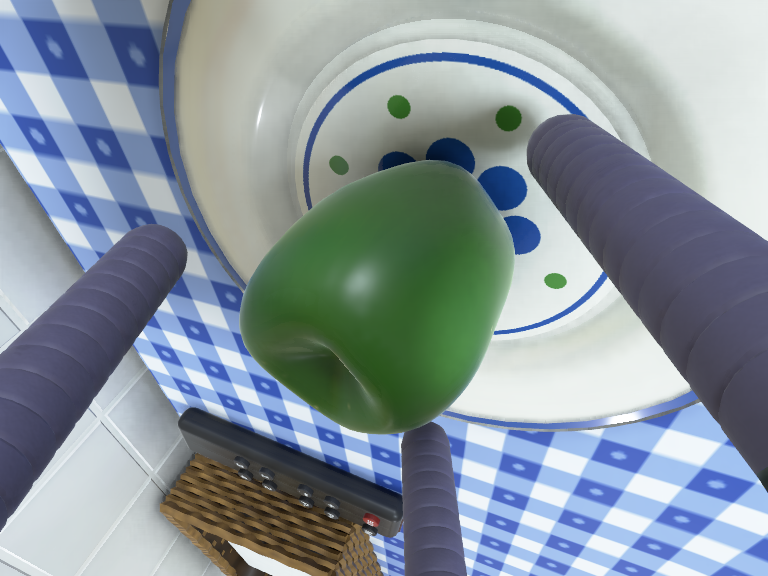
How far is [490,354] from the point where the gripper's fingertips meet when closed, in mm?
86

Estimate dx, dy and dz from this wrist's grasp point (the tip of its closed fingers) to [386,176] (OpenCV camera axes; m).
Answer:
(0.002, -0.030, -0.013)

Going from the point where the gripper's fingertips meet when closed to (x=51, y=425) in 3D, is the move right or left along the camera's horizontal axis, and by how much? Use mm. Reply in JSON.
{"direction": "left", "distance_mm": 52}

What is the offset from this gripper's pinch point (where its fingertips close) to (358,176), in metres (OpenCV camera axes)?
(-0.007, -0.040, 0.028)

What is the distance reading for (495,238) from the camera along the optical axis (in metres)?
0.126

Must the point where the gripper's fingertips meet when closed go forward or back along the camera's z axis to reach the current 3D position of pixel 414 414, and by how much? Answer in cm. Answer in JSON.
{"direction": "back", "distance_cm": 3.3}

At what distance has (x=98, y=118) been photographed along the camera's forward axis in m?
0.209

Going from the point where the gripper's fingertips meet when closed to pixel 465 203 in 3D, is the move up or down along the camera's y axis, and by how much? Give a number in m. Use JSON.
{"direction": "up", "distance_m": 0.022}

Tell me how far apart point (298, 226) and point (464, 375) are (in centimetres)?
5.6

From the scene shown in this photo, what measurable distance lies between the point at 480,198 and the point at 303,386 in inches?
2.77

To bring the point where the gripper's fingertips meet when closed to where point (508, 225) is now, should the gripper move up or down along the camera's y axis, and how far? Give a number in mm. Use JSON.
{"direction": "up", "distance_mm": 21}

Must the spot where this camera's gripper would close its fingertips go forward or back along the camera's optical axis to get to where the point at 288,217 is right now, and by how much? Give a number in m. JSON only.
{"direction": "forward", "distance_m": 0.055}

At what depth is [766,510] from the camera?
0.725 feet

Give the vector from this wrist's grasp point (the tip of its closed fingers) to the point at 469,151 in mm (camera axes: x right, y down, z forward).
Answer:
(28, -43, 6)

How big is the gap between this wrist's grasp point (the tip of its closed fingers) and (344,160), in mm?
53

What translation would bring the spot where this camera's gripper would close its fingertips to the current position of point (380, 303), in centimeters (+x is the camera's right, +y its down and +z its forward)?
(0.1, 0.3, -3.8)

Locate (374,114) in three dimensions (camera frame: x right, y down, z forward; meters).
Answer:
(-0.003, -0.055, 0.150)

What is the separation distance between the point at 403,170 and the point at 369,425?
68 mm

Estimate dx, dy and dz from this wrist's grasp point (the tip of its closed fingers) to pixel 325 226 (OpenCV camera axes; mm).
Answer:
(-12, -15, -28)

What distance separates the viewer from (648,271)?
6.0cm
